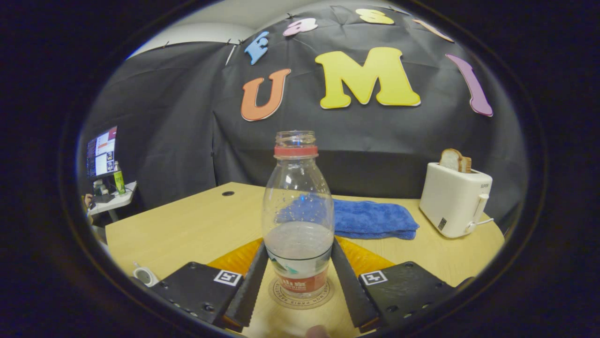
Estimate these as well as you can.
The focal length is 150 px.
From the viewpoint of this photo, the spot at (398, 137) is 39 centimetres away.
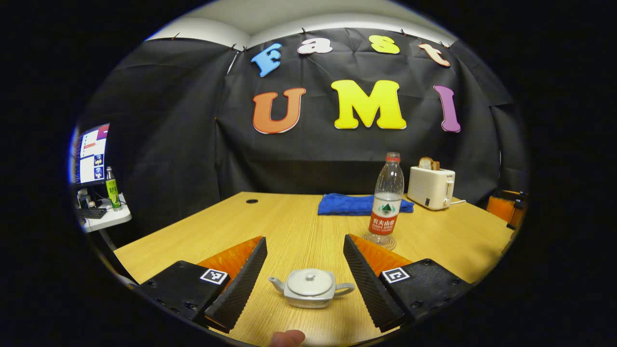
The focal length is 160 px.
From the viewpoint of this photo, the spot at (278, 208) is 54 centimetres away.
